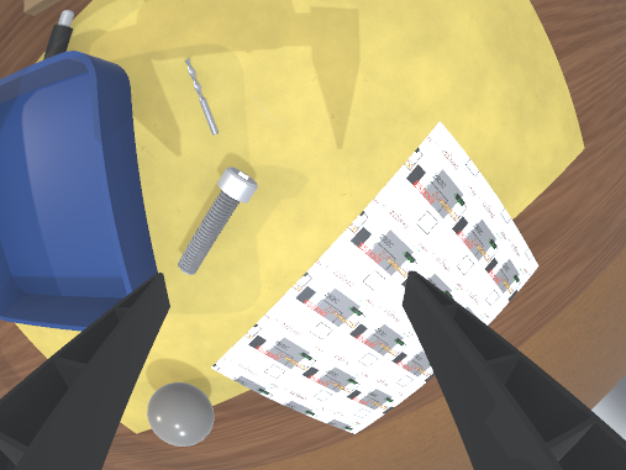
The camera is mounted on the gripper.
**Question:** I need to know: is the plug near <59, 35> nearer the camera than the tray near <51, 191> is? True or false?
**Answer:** true

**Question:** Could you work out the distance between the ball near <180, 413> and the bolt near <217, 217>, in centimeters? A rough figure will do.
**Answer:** Around 18 centimeters.

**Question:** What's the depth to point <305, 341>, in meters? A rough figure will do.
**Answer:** Depth: 0.27 meters.

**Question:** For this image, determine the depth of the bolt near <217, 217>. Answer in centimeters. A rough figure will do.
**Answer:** Its depth is about 20 centimeters.

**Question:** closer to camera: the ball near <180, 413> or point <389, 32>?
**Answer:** It looks like point <389, 32> is nearer.

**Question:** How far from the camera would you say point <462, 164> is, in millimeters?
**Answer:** About 229 millimeters from the camera.

